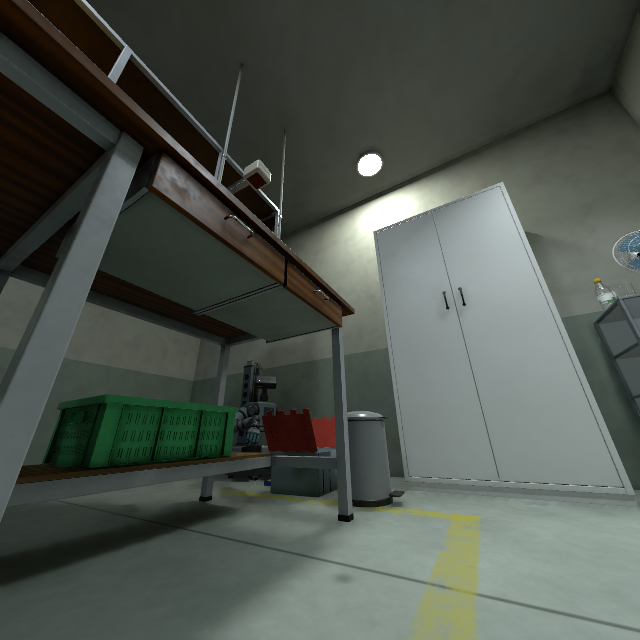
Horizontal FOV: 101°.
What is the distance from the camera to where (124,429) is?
0.746m

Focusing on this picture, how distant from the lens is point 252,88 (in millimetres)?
2000

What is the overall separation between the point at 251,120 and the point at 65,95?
2192mm

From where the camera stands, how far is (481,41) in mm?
1783

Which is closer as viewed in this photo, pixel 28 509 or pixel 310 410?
pixel 28 509

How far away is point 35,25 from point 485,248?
1.931 m

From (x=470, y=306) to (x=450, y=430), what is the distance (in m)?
0.724

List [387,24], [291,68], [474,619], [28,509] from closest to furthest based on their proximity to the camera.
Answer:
[474,619] → [28,509] → [387,24] → [291,68]

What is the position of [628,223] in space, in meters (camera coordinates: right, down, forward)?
(1.995, -0.624, 1.704)

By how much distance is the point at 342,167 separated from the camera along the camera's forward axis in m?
2.602

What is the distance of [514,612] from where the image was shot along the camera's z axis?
44.2 cm

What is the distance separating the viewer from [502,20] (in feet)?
5.557

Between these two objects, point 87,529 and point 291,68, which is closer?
point 87,529

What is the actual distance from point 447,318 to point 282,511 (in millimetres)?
1345

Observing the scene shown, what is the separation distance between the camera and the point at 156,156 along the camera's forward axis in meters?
0.549

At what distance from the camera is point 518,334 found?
141.4 cm

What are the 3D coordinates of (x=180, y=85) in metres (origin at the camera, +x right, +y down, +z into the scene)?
(-1.045, -1.757, 1.975)

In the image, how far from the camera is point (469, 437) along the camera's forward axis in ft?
4.487

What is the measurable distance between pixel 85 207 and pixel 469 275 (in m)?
1.796

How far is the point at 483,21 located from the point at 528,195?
1174 mm

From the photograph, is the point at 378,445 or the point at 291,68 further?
the point at 291,68

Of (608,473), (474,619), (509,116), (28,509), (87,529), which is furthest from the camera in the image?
(509,116)

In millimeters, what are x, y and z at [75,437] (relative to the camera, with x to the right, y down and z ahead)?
(-696, 334, 750)
